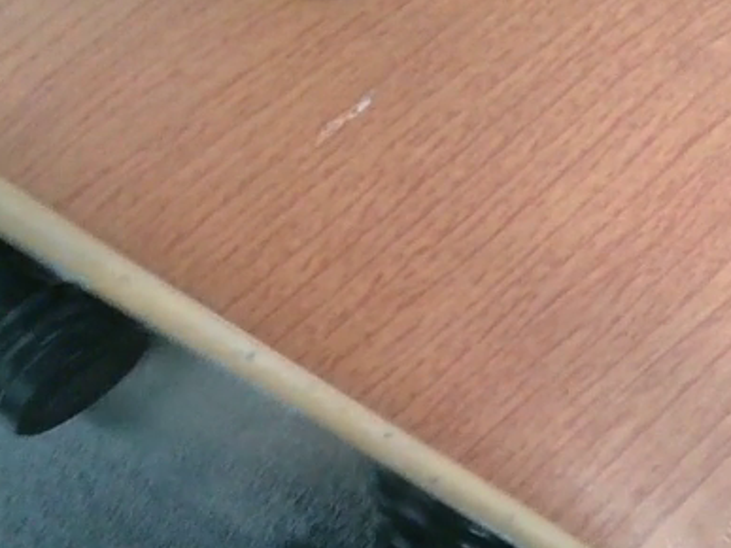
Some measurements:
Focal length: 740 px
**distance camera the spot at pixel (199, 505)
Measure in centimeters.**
Roughly 9.6 cm from the viewpoint.

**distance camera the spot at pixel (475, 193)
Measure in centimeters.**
Roughly 10.8 cm from the viewpoint.

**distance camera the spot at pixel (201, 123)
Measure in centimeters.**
Roughly 10.4 cm from the viewpoint.

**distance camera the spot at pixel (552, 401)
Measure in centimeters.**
Roughly 10.7 cm from the viewpoint.

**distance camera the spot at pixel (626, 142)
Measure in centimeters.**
Roughly 11.3 cm from the viewpoint.

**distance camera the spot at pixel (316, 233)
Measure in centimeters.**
Roughly 10.5 cm from the viewpoint.

